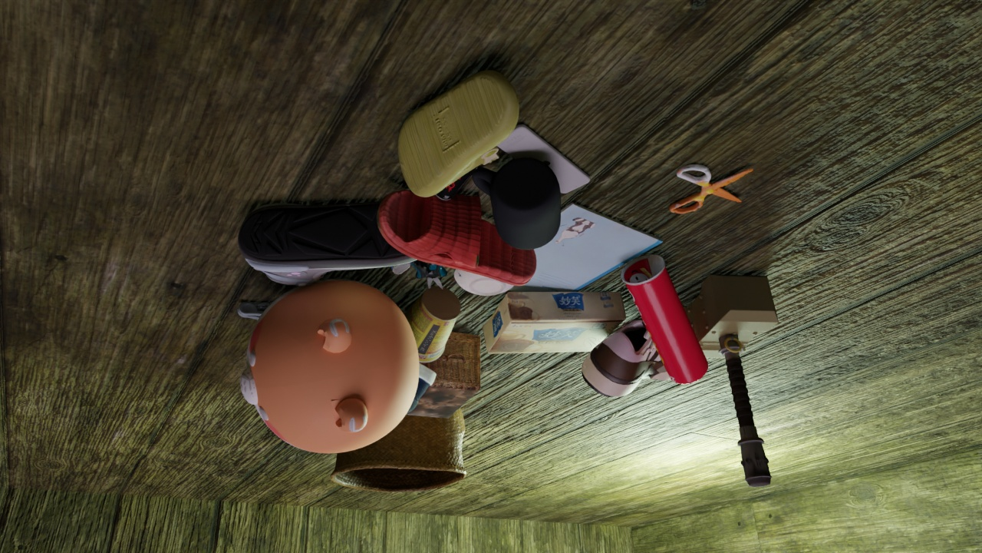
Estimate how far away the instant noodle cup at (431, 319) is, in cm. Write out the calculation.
Edges: (448, 289), (419, 361)
True span across the line of sight ≈ 13.0 cm
Span in pixels = sqrt((448 - 419)^2 + (361 - 289)^2) = 78 px
Focal length ≈ 700 px
Depth = focal length * true span / span in pixels = 700 * 13.0 / 78 = 116.7 cm
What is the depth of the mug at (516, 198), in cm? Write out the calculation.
Edges: (520, 157), (520, 249)
True span across the line of sight ≈ 11.3 cm
Span in pixels = 249 - 157 = 92 px
Depth = focal length * true span / span in pixels = 700 * 11.3 / 92 = 86.0 cm
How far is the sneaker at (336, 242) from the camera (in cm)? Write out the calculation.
Edges: (249, 265), (414, 259)
True span across the line of sight ≈ 23.0 cm
Span in pixels = sqrt((414 - 249)^2 + (265 - 259)^2) = 165 px
Depth = focal length * true span / span in pixels = 700 * 23.0 / 165 = 97.6 cm
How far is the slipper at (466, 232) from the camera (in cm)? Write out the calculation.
Edges: (377, 211), (535, 253)
True span across the line of sight ≈ 21.3 cm
Span in pixels = sqrt((535 - 377)^2 + (253 - 211)^2) = 163 px
Depth = focal length * true span / span in pixels = 700 * 21.3 / 163 = 91.5 cm
